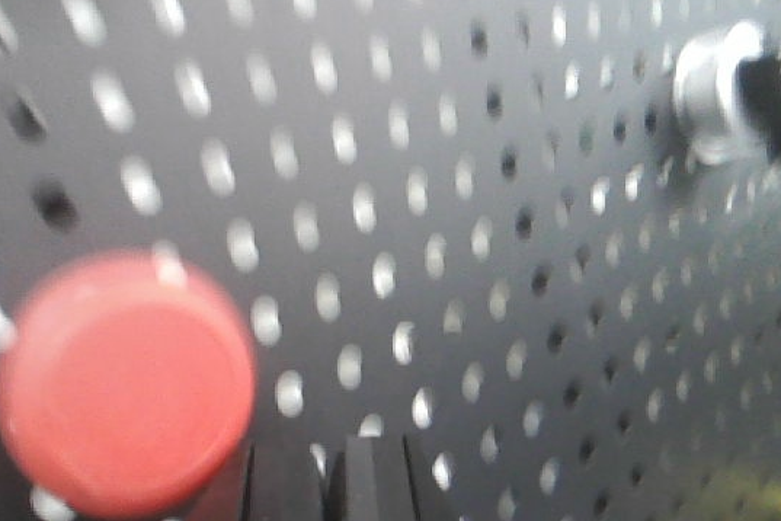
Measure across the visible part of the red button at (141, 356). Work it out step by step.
Real size ≈ 4.8 cm
Endpoints: (54, 492), (197, 270)
Apparent size = √((197 − 54)² + (492 − 270)²) = 264 px
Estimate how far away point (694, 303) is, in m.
0.23
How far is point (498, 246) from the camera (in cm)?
18.4
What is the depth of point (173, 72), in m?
0.14
